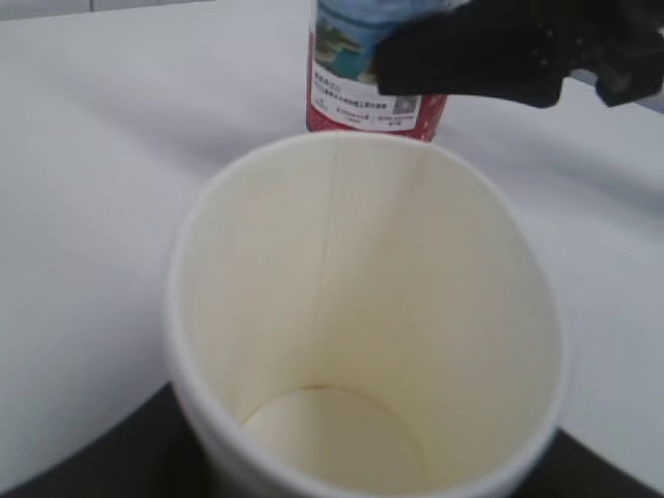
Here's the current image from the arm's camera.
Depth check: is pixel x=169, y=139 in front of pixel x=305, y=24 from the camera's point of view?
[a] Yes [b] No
a
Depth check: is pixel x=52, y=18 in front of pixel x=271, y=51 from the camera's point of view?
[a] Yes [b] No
a
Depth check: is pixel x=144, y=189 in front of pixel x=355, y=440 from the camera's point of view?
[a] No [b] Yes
a
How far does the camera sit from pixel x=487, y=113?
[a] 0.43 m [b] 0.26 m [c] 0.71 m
a
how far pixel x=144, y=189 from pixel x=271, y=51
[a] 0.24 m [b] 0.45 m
a
